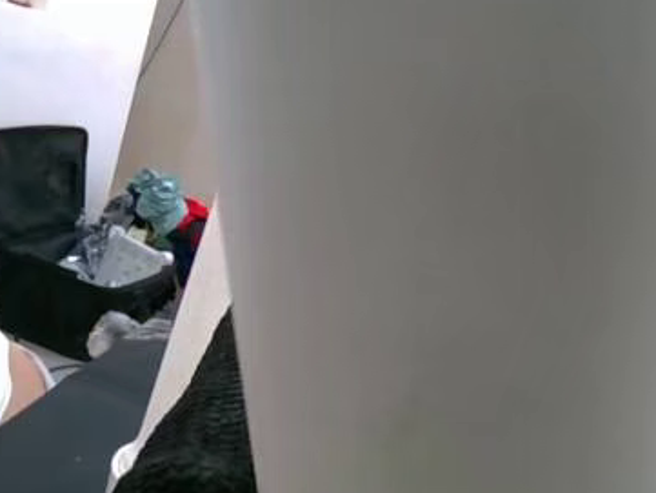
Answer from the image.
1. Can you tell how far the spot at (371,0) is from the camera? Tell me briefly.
The spot at (371,0) has a depth from the camera of 51 millimeters.
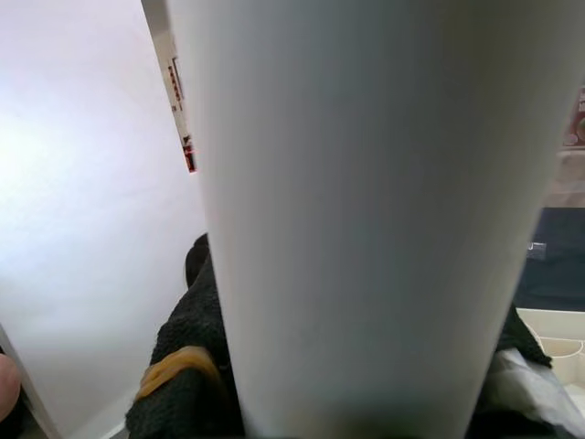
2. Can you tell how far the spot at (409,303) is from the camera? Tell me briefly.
The spot at (409,303) has a depth from the camera of 51 millimeters.
